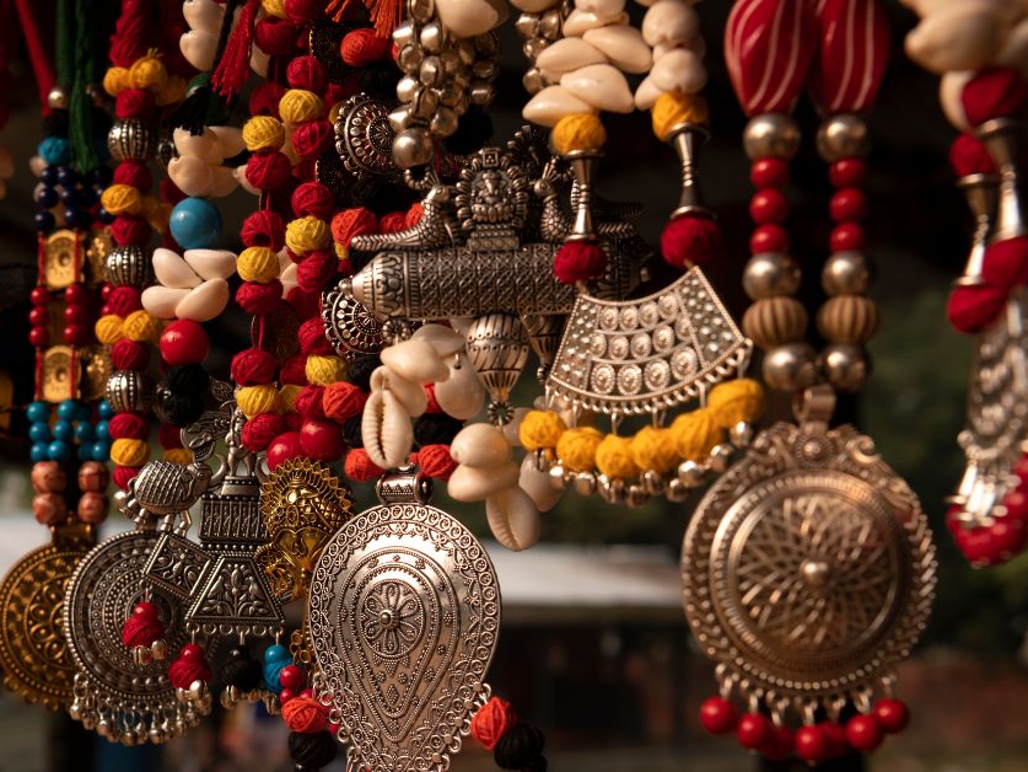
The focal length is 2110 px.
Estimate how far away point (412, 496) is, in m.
0.538
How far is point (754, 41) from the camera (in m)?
0.457
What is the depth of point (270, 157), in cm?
58.0
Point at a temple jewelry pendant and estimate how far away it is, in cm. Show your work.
Pixel: (807, 572)
Opposite edges: (796, 722), (819, 386)
Span in the image = √((819 - 796)² + (722 - 386)²) = 337 px
True span ≈ 7.2 cm
Depth = focal length · true span / span in the image = 2110 · 7.2 / 337 = 45.1 cm
